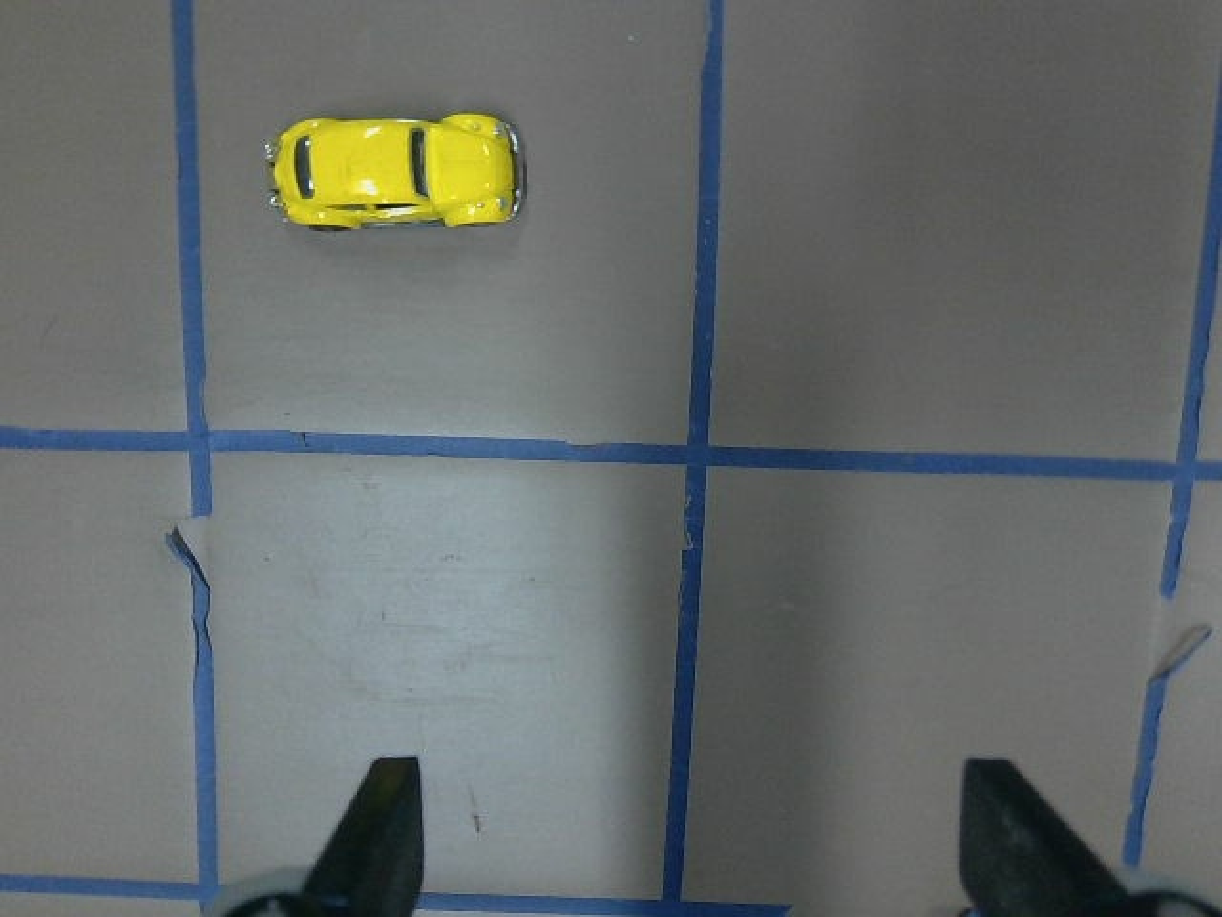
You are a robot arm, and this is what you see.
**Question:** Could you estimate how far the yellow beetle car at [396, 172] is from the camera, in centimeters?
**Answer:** about 38.4 cm

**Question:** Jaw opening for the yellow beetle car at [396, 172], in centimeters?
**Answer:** about 4.3 cm

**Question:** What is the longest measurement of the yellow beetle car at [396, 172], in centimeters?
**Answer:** about 11.2 cm

